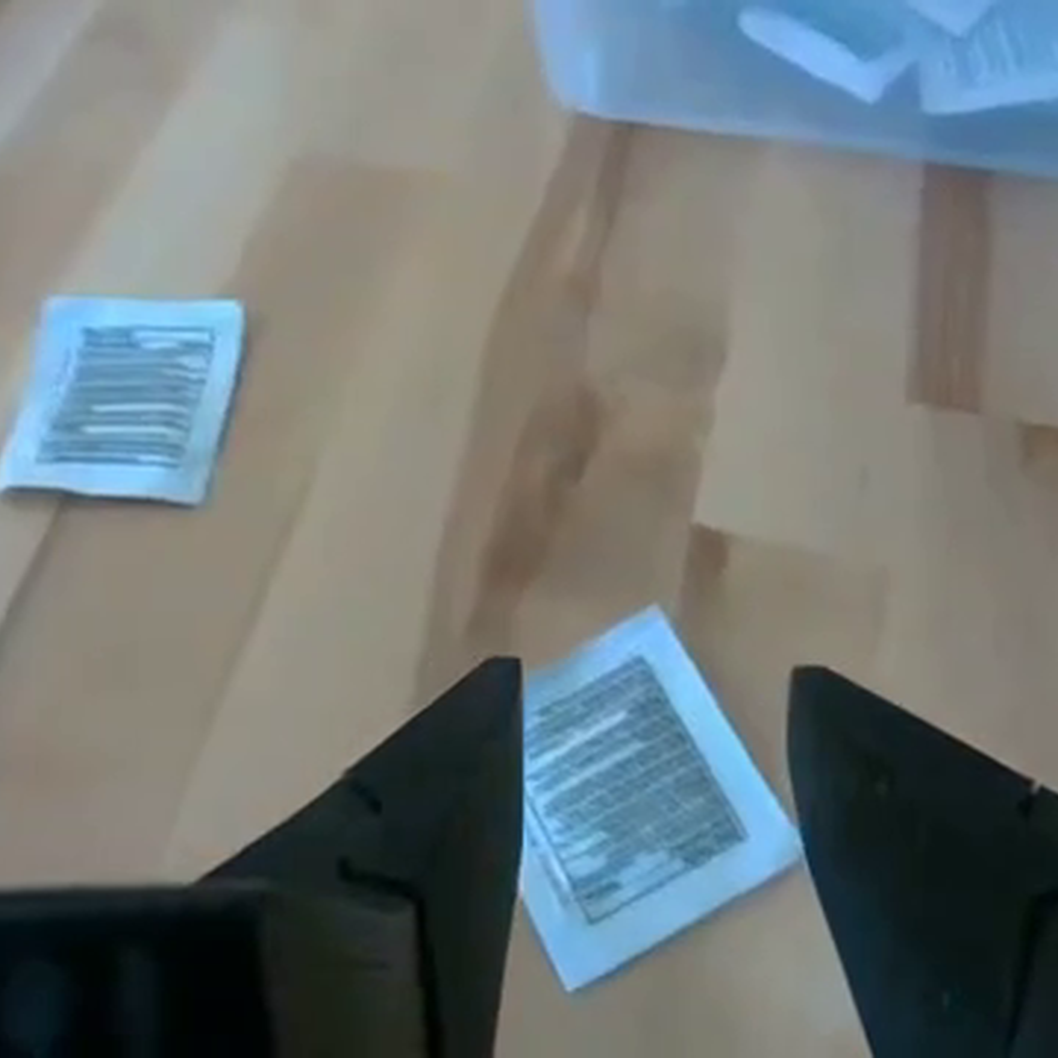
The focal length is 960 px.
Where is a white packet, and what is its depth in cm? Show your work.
Position in the image: (121, 415)
Endpoints: (26, 388), (228, 404)
Span in pixels = √((228 − 26)² + (404 − 388)²) = 203 px
Actual span ≈ 5.1 cm
Depth = focal length × actual span / span in pixels = 960 × 5.1 / 203 = 24.1 cm
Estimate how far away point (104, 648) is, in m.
0.203
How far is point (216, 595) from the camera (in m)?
0.209
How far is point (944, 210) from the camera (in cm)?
25.6
